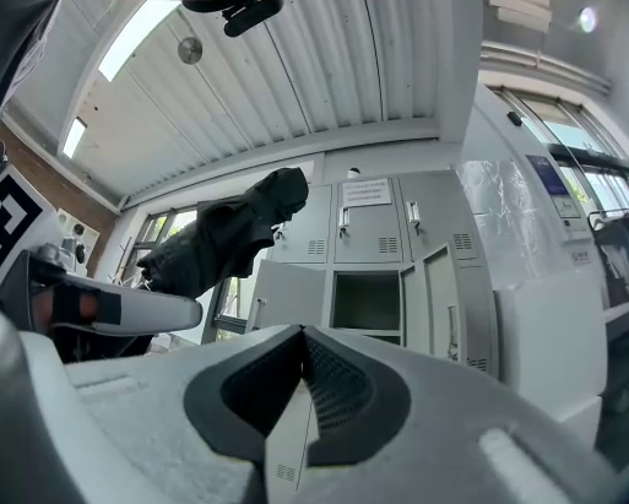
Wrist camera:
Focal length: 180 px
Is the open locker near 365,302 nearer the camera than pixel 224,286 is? yep
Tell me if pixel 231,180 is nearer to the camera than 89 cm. nope
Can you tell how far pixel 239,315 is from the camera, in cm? 156.7 cm
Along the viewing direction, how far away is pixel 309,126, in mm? 1583 mm
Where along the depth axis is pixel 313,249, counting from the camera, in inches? 30.6 in
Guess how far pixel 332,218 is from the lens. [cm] 80.7 cm
